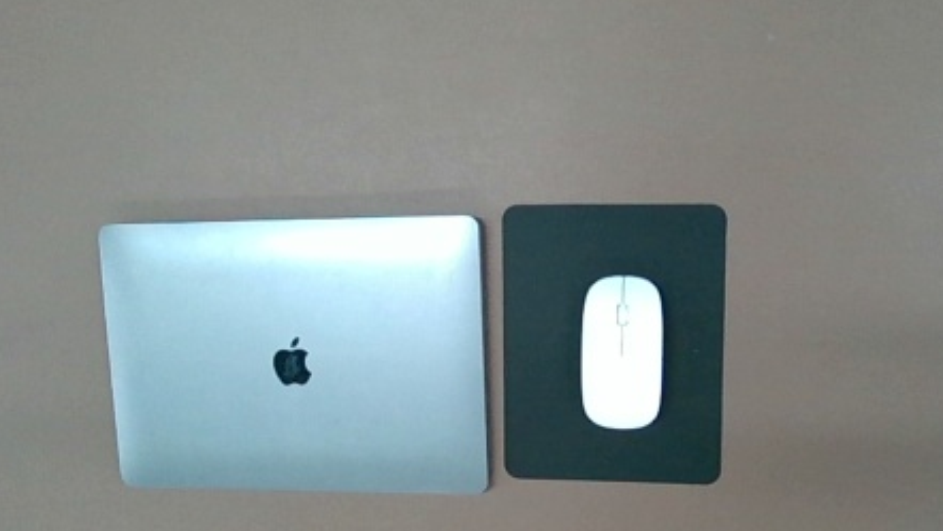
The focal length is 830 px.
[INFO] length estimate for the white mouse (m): 0.112
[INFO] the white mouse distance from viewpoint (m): 0.599
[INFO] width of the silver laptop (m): 0.210
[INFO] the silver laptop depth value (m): 0.637
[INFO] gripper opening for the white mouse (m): 0.059
